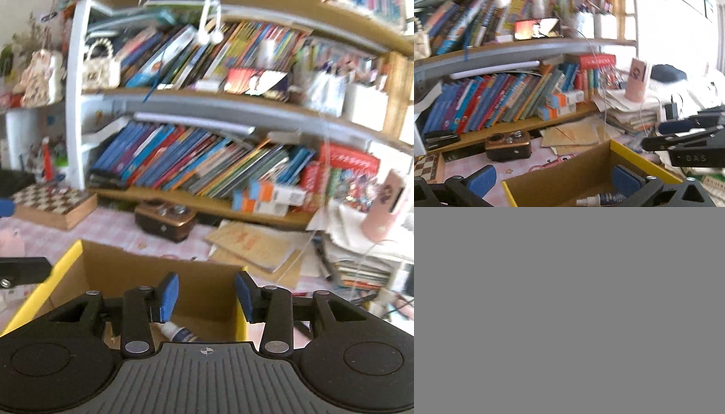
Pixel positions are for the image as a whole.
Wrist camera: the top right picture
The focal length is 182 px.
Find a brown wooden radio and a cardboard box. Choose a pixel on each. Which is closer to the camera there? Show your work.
Brown wooden radio: at (509, 147), depth ≈ 49.5 cm
Cardboard box: at (560, 180), depth ≈ 33.2 cm
Comparison: 33.2 < 49.5
Answer: cardboard box
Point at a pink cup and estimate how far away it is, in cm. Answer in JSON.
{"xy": [636, 83], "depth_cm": 61.4}
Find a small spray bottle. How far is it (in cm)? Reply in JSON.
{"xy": [599, 200], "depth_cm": 32.6}
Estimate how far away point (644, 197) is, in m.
0.072
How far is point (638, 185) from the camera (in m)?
0.095
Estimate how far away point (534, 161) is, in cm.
51.2
